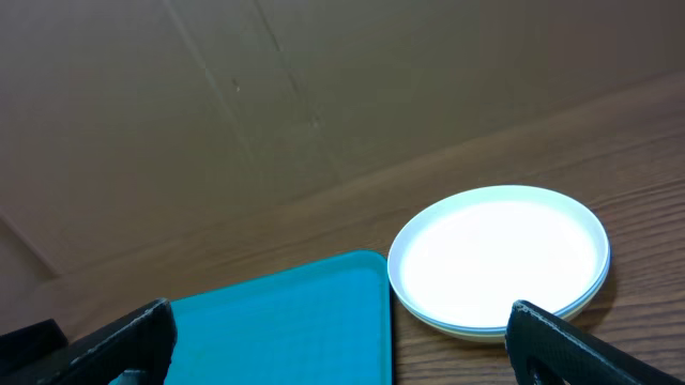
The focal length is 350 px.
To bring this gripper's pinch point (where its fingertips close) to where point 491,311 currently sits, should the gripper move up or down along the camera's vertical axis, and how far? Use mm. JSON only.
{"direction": "down", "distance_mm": 64}

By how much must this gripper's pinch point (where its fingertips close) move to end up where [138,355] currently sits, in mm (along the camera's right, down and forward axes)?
(-46, 3, -16)

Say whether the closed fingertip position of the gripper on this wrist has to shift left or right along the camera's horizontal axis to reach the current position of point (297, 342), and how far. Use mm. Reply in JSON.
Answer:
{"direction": "left", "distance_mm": 43}

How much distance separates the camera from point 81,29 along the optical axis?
596 millimetres

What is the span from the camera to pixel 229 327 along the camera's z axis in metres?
0.415

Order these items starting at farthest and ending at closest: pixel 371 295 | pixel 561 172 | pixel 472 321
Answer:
pixel 561 172, pixel 371 295, pixel 472 321

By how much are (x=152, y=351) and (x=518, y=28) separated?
1.957 feet

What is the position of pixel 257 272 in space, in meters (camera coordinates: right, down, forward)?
(-0.119, 0.118, 0.505)

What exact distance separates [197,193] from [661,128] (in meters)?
0.747

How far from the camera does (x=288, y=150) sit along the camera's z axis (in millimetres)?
650

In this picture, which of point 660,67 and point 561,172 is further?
point 660,67

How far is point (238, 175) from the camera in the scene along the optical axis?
689 mm

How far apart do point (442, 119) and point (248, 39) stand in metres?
0.348

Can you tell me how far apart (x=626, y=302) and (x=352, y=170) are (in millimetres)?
458

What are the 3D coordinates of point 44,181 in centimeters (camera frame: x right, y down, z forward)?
(-65.4, -2.2, 76.2)

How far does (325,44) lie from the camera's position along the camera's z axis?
1.825 ft

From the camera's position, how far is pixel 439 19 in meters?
0.519

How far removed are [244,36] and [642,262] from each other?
1.912ft

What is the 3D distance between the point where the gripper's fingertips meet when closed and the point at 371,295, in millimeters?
278

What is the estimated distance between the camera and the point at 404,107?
0.586 m

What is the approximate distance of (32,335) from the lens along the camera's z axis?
55.8cm

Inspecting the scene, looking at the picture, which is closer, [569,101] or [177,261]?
[569,101]

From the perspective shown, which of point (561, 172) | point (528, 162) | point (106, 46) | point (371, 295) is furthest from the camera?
point (106, 46)

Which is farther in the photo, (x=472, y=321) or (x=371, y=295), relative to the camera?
(x=371, y=295)

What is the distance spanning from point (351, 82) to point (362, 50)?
0.053 m

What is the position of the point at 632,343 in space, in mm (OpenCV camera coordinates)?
(192, 100, 226)

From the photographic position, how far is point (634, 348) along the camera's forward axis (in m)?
0.223
